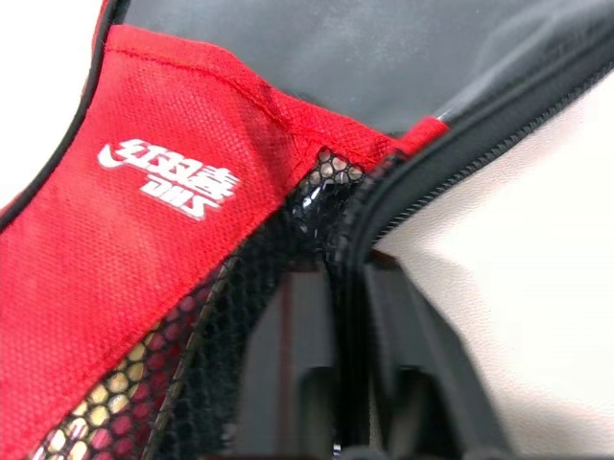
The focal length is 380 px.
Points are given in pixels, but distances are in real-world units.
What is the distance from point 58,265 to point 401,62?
10.6cm

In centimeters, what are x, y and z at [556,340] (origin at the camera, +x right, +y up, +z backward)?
(6.2, -2.7, -9.1)

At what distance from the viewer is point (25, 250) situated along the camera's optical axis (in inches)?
3.57

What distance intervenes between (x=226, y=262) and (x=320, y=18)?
84 millimetres

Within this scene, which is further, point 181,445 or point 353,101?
point 353,101

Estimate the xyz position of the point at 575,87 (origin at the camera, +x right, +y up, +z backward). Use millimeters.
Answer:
(68, 35, -93)

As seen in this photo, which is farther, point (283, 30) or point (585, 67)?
point (283, 30)

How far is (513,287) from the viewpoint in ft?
0.315

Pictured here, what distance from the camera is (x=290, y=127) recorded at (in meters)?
0.109

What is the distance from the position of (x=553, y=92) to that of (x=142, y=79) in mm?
111

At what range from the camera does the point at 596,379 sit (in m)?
0.087

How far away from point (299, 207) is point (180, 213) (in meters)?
0.028

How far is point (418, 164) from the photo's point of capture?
0.087 meters

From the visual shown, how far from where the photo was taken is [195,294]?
3.26 inches

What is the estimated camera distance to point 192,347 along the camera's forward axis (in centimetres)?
8.0

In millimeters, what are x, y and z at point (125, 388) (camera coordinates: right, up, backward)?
(-35, -32, -75)

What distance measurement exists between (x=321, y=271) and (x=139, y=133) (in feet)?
0.212

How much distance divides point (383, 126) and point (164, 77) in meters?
0.065

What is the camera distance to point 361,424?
73 millimetres

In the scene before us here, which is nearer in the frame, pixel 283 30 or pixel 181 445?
pixel 181 445

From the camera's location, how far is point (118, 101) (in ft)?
0.361
